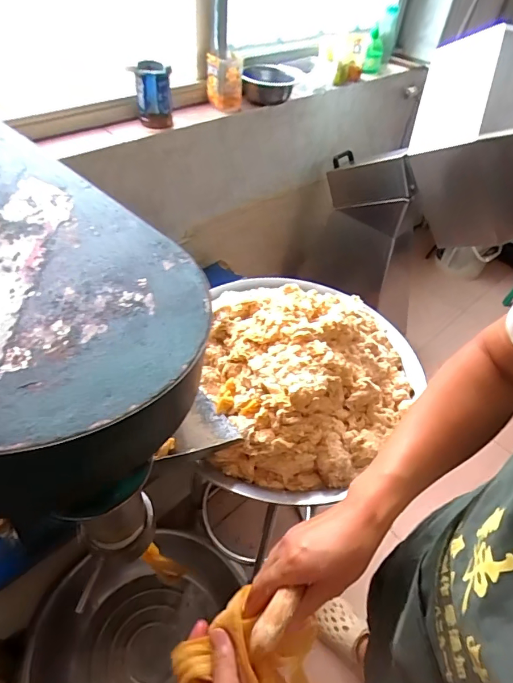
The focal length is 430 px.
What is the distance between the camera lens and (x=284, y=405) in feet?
1.89

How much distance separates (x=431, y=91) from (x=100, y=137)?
80.7cm

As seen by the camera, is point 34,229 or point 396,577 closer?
point 34,229

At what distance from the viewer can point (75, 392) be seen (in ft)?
0.95

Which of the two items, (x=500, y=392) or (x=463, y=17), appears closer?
(x=500, y=392)

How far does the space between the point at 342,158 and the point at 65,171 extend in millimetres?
1152

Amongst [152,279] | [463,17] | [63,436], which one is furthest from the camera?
[463,17]

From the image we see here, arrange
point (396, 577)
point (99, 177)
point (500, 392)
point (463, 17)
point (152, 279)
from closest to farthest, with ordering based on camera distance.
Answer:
point (152, 279) < point (500, 392) < point (396, 577) < point (99, 177) < point (463, 17)

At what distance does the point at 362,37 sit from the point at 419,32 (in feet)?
1.03

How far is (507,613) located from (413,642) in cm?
24.8

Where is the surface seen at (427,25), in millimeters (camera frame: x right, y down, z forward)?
(626, -1155, 1565)

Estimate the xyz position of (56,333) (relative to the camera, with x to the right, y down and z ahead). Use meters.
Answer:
(-0.152, -0.006, 0.326)

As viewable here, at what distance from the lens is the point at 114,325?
0.34 meters

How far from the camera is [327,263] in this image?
1.80 meters

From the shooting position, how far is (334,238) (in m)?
1.73

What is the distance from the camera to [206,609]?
3.900ft

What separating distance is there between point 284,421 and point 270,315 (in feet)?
0.57

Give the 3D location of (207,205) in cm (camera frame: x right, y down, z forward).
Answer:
(-17.9, -49.4, 156.2)

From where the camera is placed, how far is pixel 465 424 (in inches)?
17.41

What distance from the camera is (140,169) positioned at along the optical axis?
48.35 inches

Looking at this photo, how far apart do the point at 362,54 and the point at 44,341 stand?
1.55 metres

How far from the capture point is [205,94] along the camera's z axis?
1211 millimetres

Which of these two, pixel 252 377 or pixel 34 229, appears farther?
pixel 252 377
